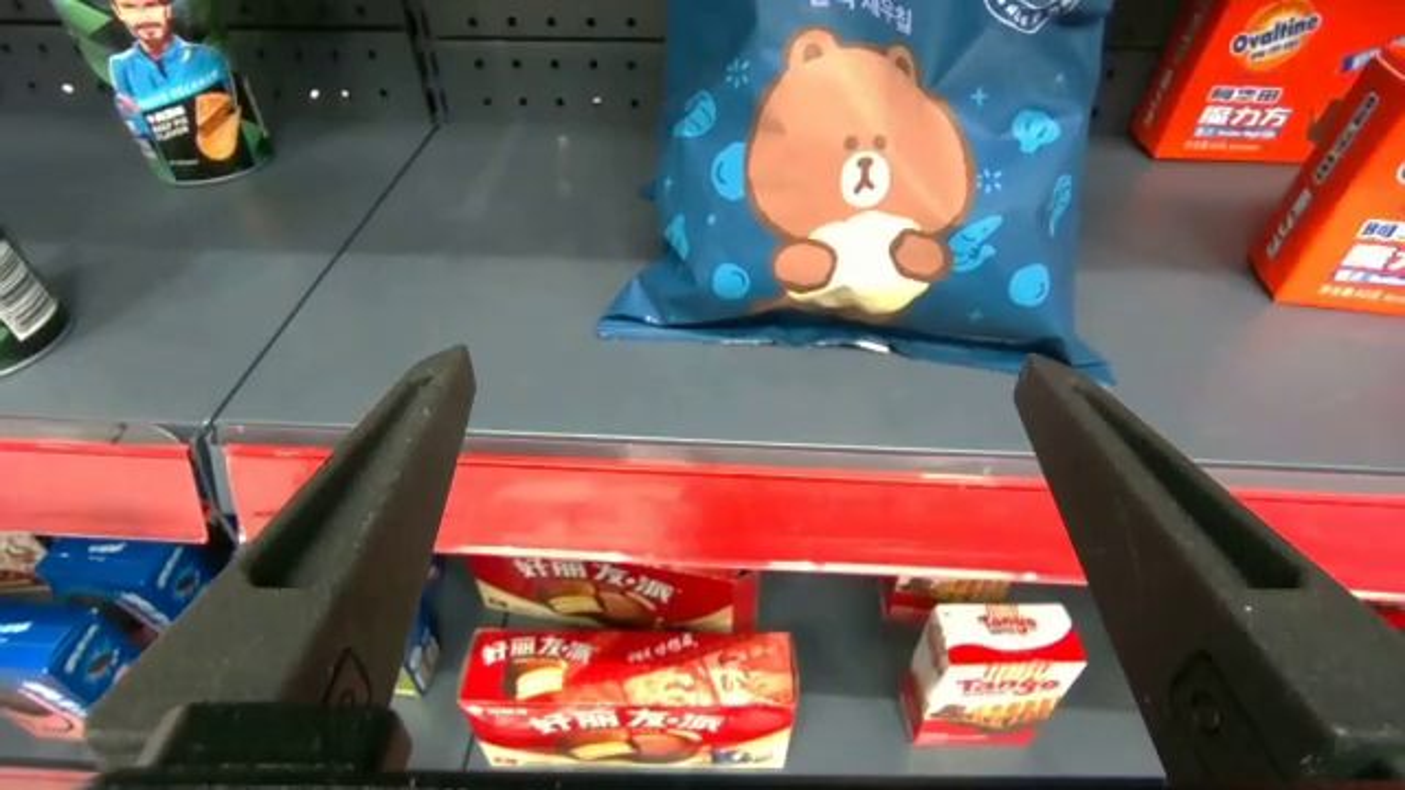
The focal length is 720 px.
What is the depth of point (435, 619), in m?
0.661
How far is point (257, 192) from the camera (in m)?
0.417
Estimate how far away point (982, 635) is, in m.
0.541
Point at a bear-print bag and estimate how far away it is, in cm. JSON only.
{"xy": [874, 123], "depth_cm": 27.2}
